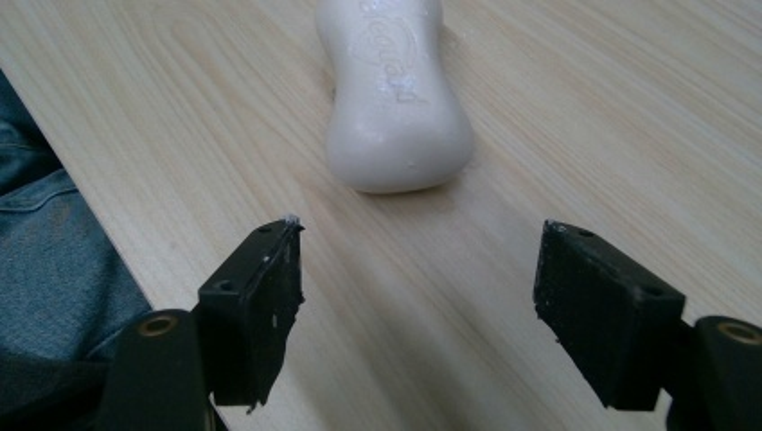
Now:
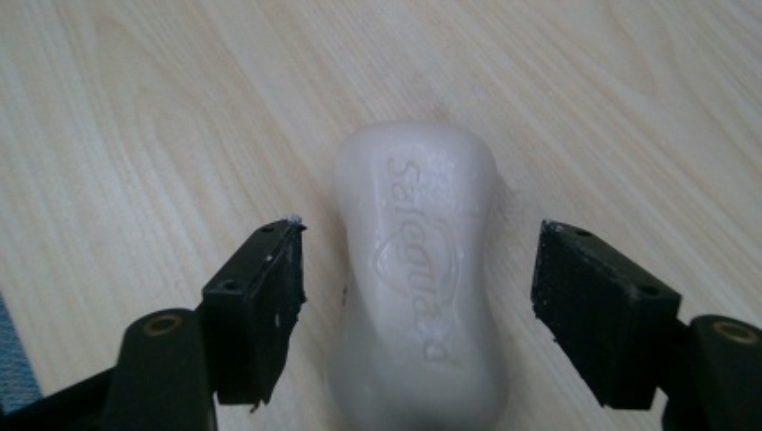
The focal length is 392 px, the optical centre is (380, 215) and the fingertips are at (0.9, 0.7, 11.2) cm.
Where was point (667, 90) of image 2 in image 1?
out of view
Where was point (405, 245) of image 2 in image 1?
[374, 36]
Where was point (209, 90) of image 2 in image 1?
[211, 1]
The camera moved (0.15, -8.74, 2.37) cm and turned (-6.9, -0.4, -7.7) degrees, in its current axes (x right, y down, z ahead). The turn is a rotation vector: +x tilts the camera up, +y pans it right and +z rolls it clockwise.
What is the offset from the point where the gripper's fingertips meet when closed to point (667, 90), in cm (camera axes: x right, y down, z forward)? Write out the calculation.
Match in image 1: out of view, so can't triangulate
Depth by eye ~ 15.6 cm
Right of the camera ~ 11.6 cm
Down from the camera ~ -5.0 cm
From the fingertips = (right, down, depth) - fingertips = (11.6, -5.0, 15.6) - (0.9, 0.7, 11.2) = (10.7, -5.7, 4.4) cm
Would the fingertips close on that exact spot? no
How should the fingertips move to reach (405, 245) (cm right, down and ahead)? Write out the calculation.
Match in image 1: (374, 36)
Lens distortion: small
With the camera's turn undone = (374, 36) rotated by (6.9, 0.4, 7.7) degrees = (405, -23)
Shift in y = -23 - 245 = -268 px
Pixels from centre = -23 - 215 = -238 px
Depth = (focal length * move down - pixels from centre * move ahead) / shift = (392 * (-8.74) - (-238) * 2.37) / (-268) = (-3426.08 - (-564.06)) / (-268) = -2862.02 / (-268) = 10.7 cm
Right of the camera = (x - centre x) * depth / focal length = (405 - 380) * 10.7 / 392 = 0.7 cm
Down from the camera = (y - centre y) * depth / focal length = (245 - 215) * 10.7 / 392 = 0.8 cm
From the fingertips = (right, down, depth) - fingertips = (0.7, 0.8, 10.7) - (0.9, 0.7, 11.2) = (-0.2, 0.1, -0.5) cm
Would the fingertips close on that exact spot? yes
